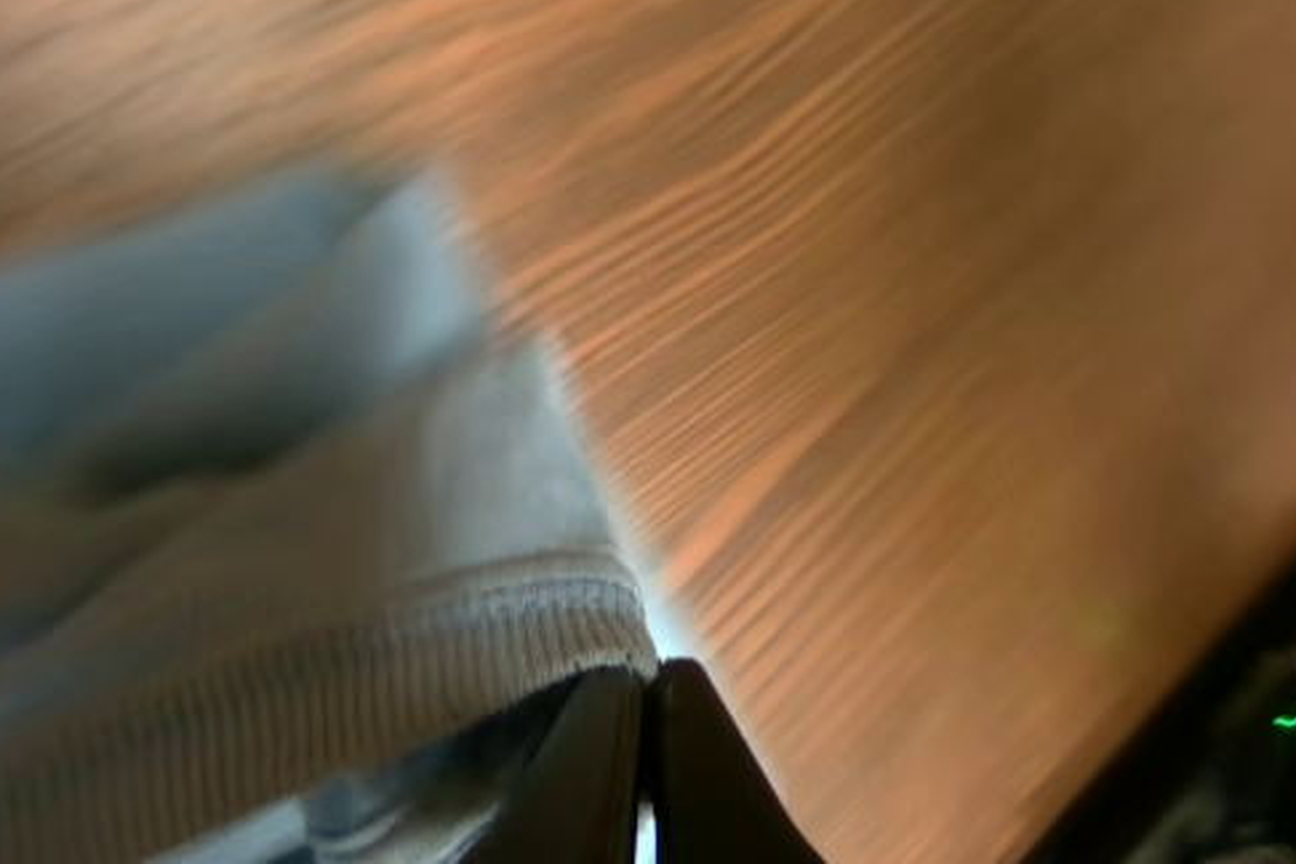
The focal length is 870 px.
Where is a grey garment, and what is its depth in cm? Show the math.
Pixel: (204, 500)
Endpoints: (59, 254), (247, 810)
Span in the image = sqrt((247 - 59)**2 + (810 - 254)**2) = 587 px
Physical span ~ 10.1 cm
Distance = focal length * physical span / span in the image = 870 * 10.1 / 587 = 15.0 cm
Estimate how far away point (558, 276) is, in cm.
19.0
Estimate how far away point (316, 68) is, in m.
0.16
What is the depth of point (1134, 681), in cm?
32.5
